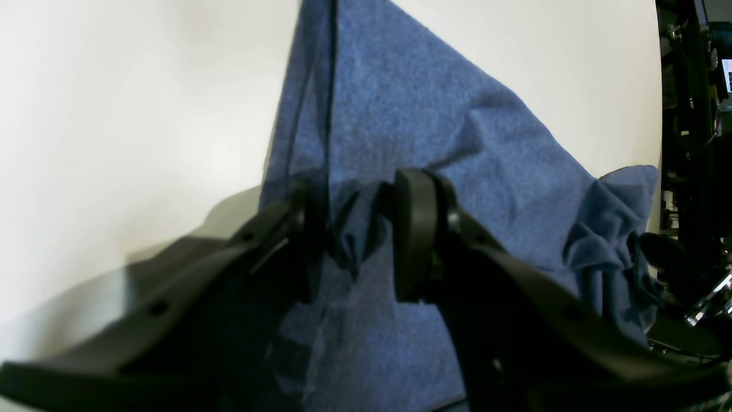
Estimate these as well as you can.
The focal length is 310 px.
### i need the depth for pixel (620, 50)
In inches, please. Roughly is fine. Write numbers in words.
Twelve inches

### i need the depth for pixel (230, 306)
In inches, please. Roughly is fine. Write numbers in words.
Three inches

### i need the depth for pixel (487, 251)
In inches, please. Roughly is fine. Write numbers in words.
Three inches

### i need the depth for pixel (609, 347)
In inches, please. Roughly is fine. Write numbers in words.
Two inches

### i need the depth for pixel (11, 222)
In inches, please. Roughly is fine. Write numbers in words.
Three inches

